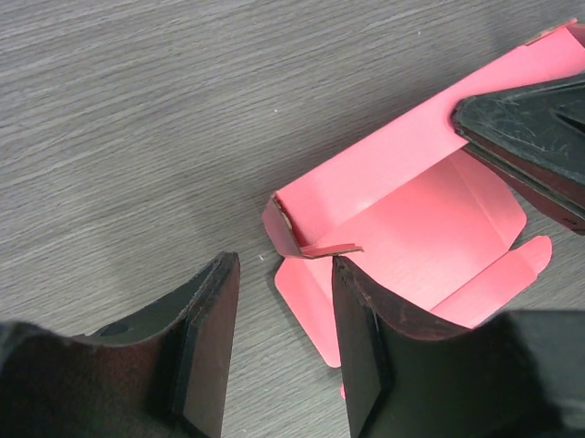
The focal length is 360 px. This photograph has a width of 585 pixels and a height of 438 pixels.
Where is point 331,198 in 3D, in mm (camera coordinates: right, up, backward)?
(15, 8, -136)

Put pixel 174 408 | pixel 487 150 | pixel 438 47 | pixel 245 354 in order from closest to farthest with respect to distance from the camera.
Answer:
pixel 174 408 < pixel 487 150 < pixel 245 354 < pixel 438 47

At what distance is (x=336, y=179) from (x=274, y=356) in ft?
0.411

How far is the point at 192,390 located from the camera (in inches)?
3.07

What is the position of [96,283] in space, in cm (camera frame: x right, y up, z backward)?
(-10.4, -3.4, -19.2)

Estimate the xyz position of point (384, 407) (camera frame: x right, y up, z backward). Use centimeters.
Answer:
(1.8, -3.7, -7.0)

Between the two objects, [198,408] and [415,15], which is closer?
[198,408]

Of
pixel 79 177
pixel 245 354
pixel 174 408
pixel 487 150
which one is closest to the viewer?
pixel 174 408

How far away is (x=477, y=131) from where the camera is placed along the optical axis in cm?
13.8

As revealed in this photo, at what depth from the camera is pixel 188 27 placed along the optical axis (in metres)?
0.198

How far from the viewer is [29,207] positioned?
7.24 inches

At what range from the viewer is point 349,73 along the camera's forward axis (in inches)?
8.60

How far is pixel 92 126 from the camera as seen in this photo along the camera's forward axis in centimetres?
18.9

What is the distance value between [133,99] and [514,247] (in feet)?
0.842

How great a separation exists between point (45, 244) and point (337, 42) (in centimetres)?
19.7

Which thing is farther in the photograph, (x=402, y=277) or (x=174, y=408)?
(x=402, y=277)

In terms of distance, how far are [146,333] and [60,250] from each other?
14.8cm

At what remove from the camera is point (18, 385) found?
0.110 feet

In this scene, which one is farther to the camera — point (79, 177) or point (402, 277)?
point (402, 277)

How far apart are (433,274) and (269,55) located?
164 mm

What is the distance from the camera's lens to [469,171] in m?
0.233

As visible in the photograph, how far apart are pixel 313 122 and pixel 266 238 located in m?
0.074

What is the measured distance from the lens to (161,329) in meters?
0.075
